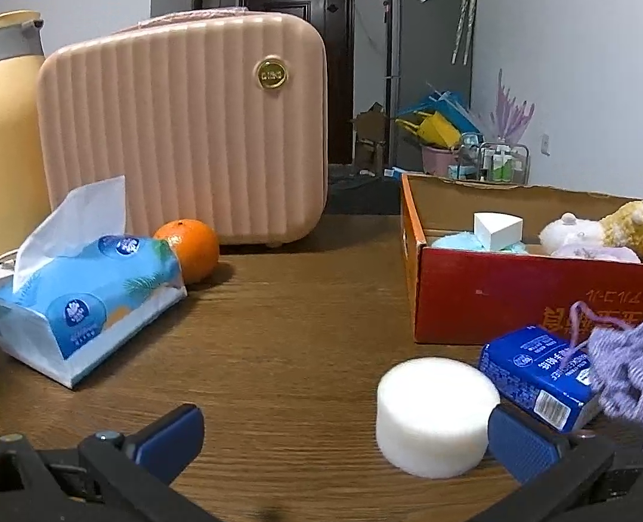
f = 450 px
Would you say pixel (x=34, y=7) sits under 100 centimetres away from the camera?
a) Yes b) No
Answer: b)
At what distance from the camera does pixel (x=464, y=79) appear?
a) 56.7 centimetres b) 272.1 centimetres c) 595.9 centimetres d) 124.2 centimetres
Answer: b)
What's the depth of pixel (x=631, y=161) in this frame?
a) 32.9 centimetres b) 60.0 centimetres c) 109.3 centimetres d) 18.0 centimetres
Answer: c)
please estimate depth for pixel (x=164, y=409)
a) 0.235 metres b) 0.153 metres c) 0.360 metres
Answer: a)
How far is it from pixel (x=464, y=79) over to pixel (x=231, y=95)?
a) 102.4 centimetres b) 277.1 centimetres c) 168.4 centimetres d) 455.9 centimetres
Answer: b)
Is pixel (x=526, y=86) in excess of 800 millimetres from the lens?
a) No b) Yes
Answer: b)
